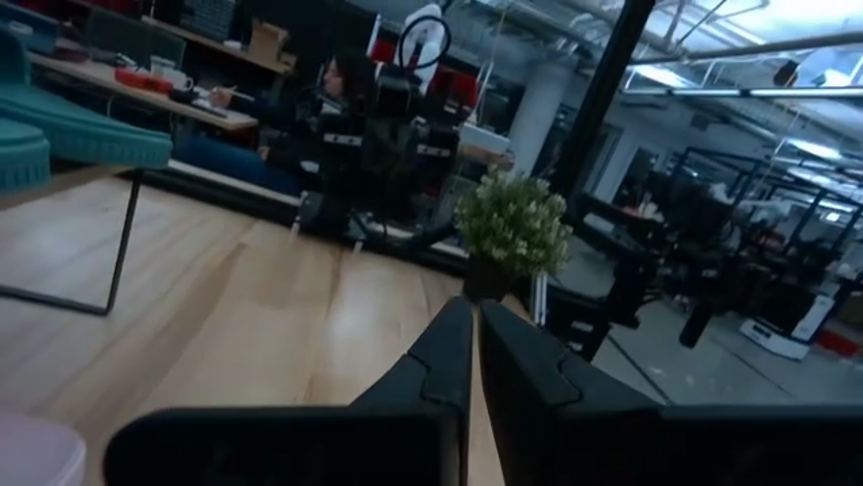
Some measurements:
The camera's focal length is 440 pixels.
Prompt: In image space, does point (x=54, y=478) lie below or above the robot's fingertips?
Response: below

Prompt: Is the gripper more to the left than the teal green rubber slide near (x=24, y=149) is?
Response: nope

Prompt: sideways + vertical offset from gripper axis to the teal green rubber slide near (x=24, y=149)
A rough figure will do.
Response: 19 centimetres left and 3 centimetres up

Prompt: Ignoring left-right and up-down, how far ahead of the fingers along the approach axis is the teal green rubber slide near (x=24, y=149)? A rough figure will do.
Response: 10 centimetres

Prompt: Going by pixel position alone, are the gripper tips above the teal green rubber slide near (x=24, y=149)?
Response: nope

